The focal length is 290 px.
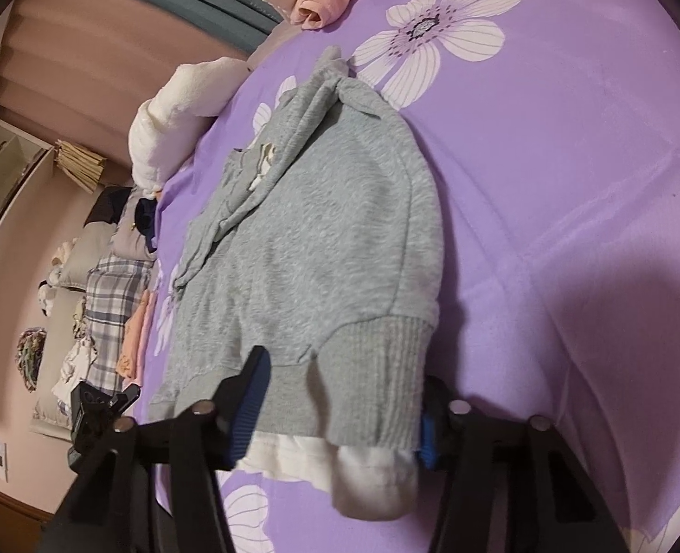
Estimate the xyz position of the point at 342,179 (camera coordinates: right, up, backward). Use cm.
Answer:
(0.2, 6.3, -17.7)

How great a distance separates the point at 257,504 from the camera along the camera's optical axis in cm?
13.3

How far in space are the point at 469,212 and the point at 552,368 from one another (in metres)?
0.070

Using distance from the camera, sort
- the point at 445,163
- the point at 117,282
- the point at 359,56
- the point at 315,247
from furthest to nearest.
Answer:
the point at 117,282, the point at 359,56, the point at 315,247, the point at 445,163

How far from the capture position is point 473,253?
10.2cm

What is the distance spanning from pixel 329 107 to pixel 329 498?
0.285 meters

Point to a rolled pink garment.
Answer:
(327,0)

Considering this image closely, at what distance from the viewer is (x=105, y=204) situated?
119.7 centimetres

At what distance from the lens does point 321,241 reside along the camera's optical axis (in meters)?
0.175

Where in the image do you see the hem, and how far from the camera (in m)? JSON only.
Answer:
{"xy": [370, 381], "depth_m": 0.086}

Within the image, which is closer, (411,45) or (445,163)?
(445,163)

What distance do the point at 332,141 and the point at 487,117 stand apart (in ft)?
0.420

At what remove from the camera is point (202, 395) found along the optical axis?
0.636 ft

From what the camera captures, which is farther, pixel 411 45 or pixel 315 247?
pixel 411 45

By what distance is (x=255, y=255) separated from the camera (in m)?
0.239

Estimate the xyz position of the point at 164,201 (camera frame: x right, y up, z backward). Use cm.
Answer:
(-48.4, 21.1, -66.2)

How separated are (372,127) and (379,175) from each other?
0.052 meters

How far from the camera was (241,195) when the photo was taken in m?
0.301

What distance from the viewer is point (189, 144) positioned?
1.923ft
